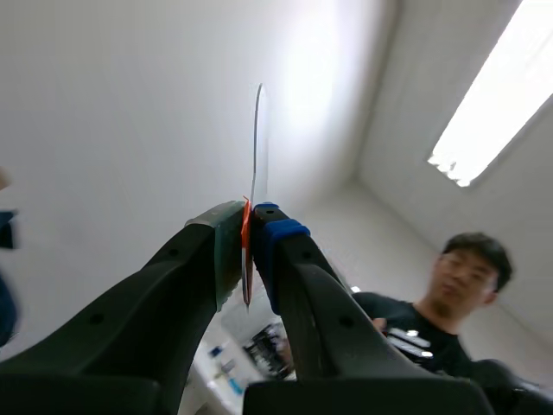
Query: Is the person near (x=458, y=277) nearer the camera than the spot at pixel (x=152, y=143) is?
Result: yes
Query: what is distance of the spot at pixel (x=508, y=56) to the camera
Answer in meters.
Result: 1.292 meters
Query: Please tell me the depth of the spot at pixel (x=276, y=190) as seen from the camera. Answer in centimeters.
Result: 210.2 centimeters
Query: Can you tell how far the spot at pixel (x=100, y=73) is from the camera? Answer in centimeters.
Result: 94.2 centimeters
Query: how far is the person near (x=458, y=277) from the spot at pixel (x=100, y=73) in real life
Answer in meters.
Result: 1.080 meters
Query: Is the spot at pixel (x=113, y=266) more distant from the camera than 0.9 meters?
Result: yes
